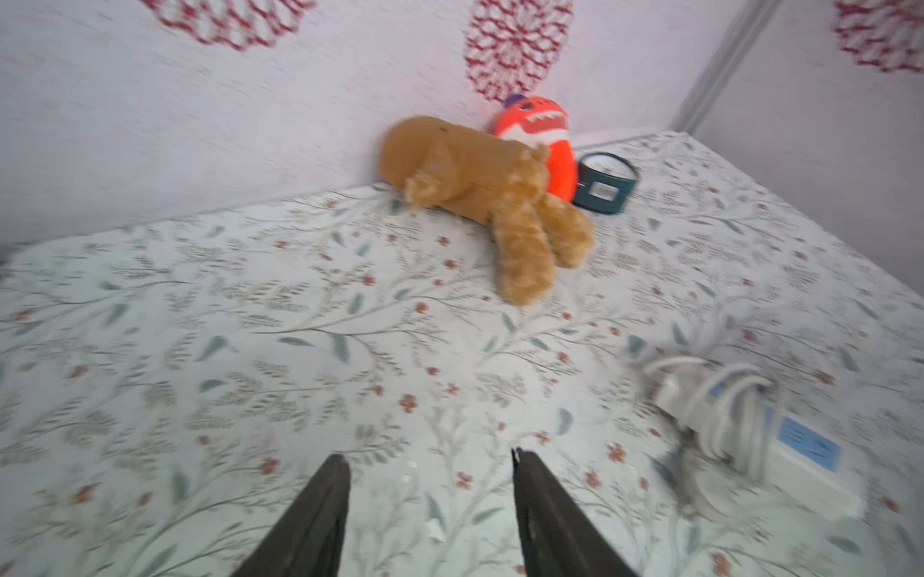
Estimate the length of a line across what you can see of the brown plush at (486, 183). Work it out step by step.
True span ~ 26.4 cm
Opposite edges: (419, 116), (570, 267)
Span in the image = sqrt((570 - 419)**2 + (267 - 116)**2) = 214 px
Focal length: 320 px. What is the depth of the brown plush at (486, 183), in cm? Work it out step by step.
Distance = focal length * true span / span in the image = 320 * 26.4 / 214 = 39.5 cm
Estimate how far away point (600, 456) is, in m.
0.293
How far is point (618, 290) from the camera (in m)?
0.405
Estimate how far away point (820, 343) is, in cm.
38.0
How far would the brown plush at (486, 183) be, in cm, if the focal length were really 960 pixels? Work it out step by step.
Distance = focal length * true span / span in the image = 960 * 26.4 / 214 = 118.4 cm
